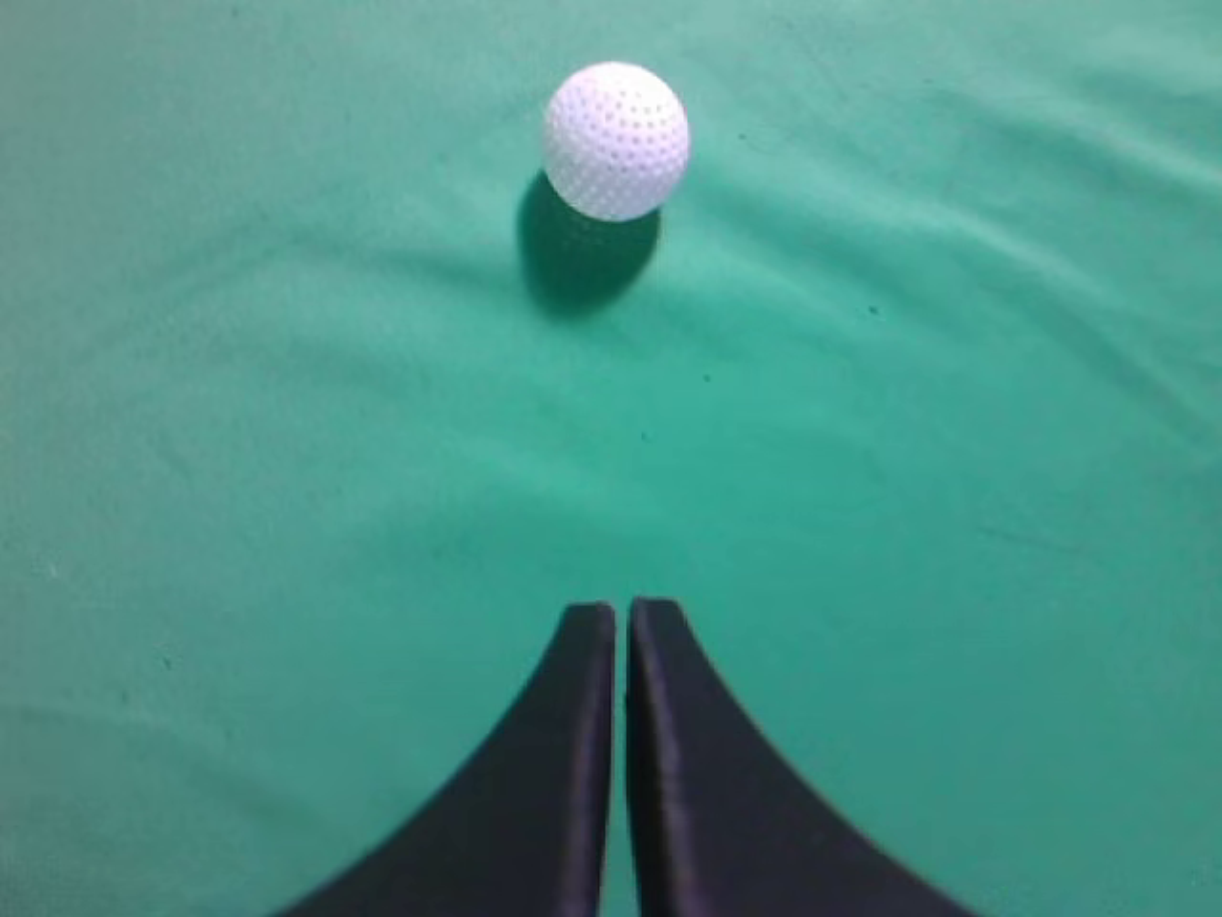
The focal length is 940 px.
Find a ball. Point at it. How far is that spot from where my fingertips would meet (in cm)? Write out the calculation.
Where the fingertips would meet: pixel (628, 674), depth ≈ 12.0 cm
Ball: pixel (617, 142), depth ≈ 23.8 cm
Ahead = object depth - fingertip depth = 23.8 - 12.0 = 11.8 cm
Right of the fingertips ≈ -0.1 cm
Down from the fingertips ≈ -10.3 cm
Distance = √(ahead² + right² + down²) = √(11.8² + (-0.1)² + (-10.3)²) = 15.7 cm
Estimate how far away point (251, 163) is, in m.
0.267
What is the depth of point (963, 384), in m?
0.271
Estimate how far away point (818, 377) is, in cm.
26.8
